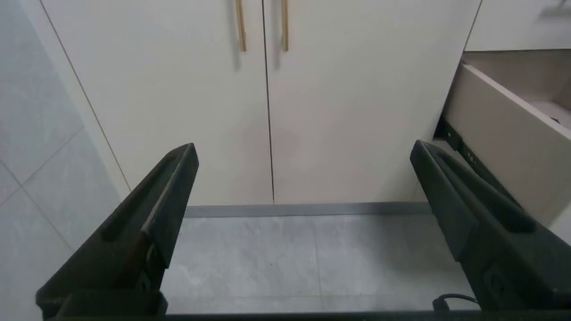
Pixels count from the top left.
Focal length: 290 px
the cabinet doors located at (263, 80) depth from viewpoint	25 inches.
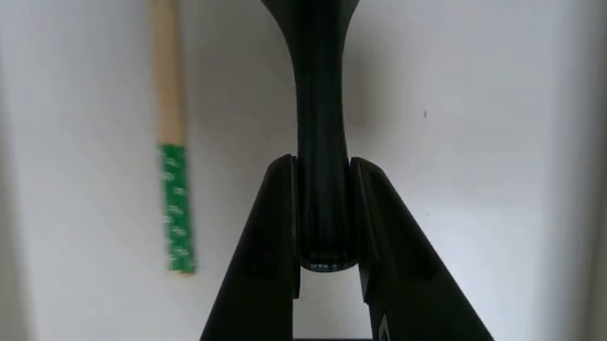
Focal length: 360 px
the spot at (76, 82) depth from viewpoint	8 inches.
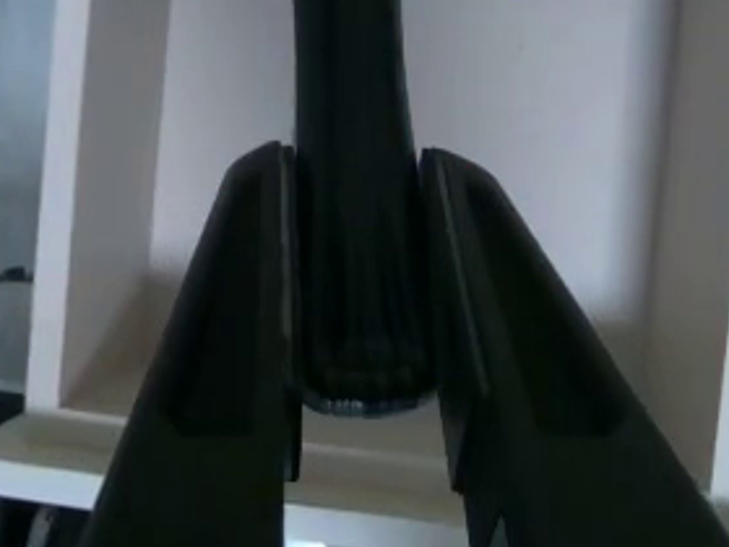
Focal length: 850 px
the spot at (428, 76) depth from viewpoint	21 inches.
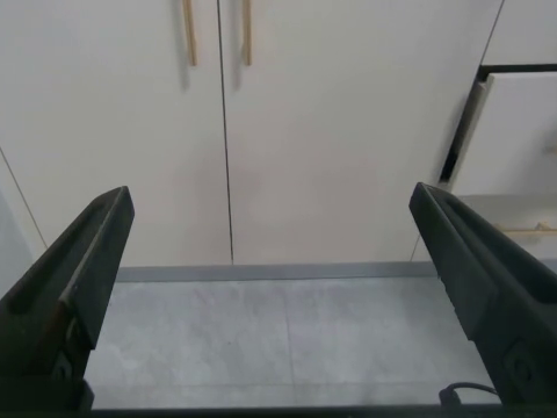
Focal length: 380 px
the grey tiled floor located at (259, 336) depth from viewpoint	33 inches.
